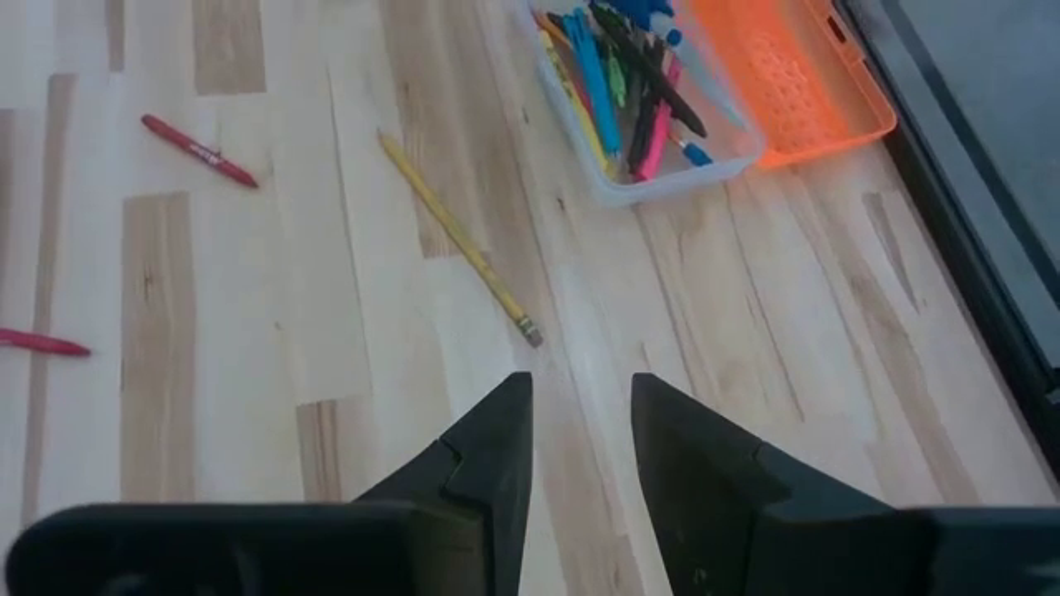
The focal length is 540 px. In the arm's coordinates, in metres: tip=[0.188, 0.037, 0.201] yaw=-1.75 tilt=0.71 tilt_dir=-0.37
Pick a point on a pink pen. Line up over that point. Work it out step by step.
Pink pen: at (650, 166)
Going straight down, the gripper lands at: (487, 457)
Gap right in the image ≈ 0.109 m
Gap up in the image ≈ 0.203 m
Image right, in the arm's axes = (cos(yaw), sin(yaw)) = (cos(-1.75), sin(-1.75)) = (-0.178, -0.984)
Image up, in the arm's axes = (-sin(yaw), cos(yaw)) = (0.984, -0.178)
Move = gap right × image right + gap up × image up = 0.109 × (-0.178, -0.984) + 0.203 × (0.984, -0.178) = (0.180, -0.143) m
Goal = tip + move = (0.188, 0.037) + (0.180, -0.143) = (0.368, -0.106) m
Distance to move = √(0.180² + (-0.143)²) = 0.230 m
Lined up already (within 0.02 m)? 0.230 ≥ 0.02, so no
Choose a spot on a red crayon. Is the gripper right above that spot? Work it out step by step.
Red crayon: at (186, 143)
Going straight down, the gripper lands at: (487, 457)
Gap right in the image ≈ -0.205 m
Gap up in the image ≈ 0.196 m
Image right, in the arm's axes = (cos(yaw), sin(yaw)) = (cos(-1.75), sin(-1.75)) = (-0.178, -0.984)
Image up, in the arm's axes = (-sin(yaw), cos(yaw)) = (0.984, -0.178)
Move = gap right × image right + gap up × image up = -0.205 × (-0.178, -0.984) + 0.196 × (0.984, -0.178) = (0.229, 0.167) m
Goal = tip + move = (0.188, 0.037) + (0.229, 0.167) = (0.417, 0.204) m
Distance to move = √(0.229² + 0.167²) = 0.283 m
Lined up (within 0.02 m)? 0.283 ≥ 0.02, so no
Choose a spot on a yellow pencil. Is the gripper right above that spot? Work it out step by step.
Yellow pencil: at (391, 148)
Going straight down, the gripper lands at: (487, 457)
Gap right in the image ≈ -0.074 m
Gap up in the image ≈ 0.207 m
Image right, in the arm's axes = (cos(yaw), sin(yaw)) = (cos(-1.75), sin(-1.75)) = (-0.178, -0.984)
Image up, in the arm's axes = (-sin(yaw), cos(yaw)) = (0.984, -0.178)
Move = gap right × image right + gap up × image up = -0.074 × (-0.178, -0.984) + 0.207 × (0.984, -0.178) = (0.217, 0.036) m
Goal = tip + move = (0.188, 0.037) + (0.217, 0.036) = (0.405, 0.073) m
Distance to move = √(0.217² + 0.036²) = 0.220 m
Lined up (within 0.02 m)? 0.220 ≥ 0.02, so no
